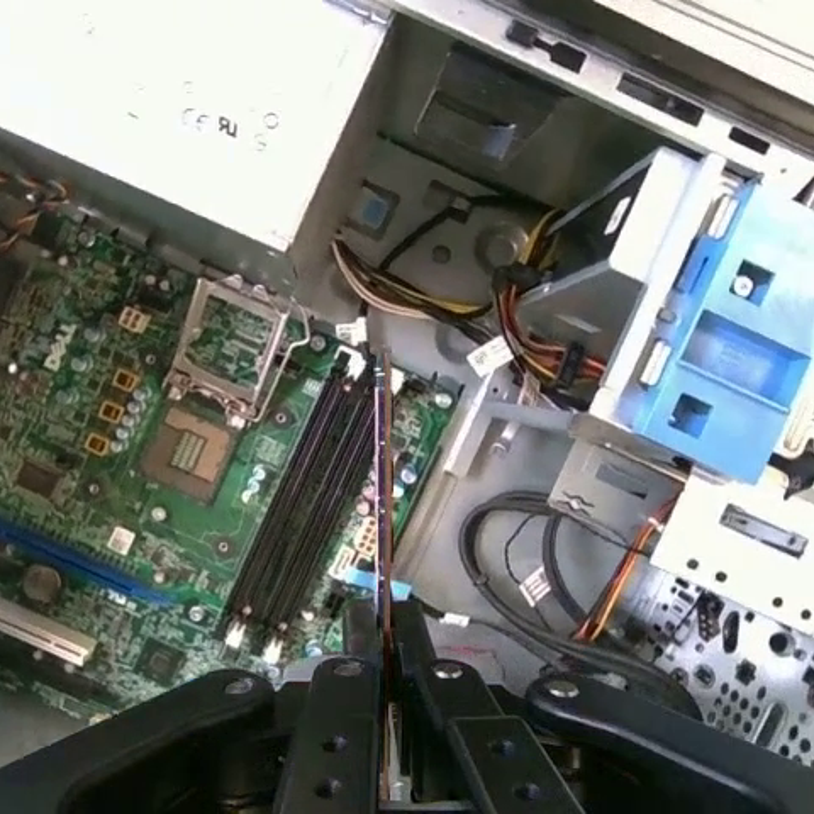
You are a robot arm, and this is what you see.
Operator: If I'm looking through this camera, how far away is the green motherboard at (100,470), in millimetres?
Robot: It's 354 mm away.
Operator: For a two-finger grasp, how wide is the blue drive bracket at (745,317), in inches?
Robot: About 2 in.
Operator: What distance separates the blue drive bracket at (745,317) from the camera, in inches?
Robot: Estimated at 8 in.
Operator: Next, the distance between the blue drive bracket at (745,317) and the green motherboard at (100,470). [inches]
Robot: 12 in
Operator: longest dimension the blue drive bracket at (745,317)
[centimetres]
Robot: I'd guess 8 cm.
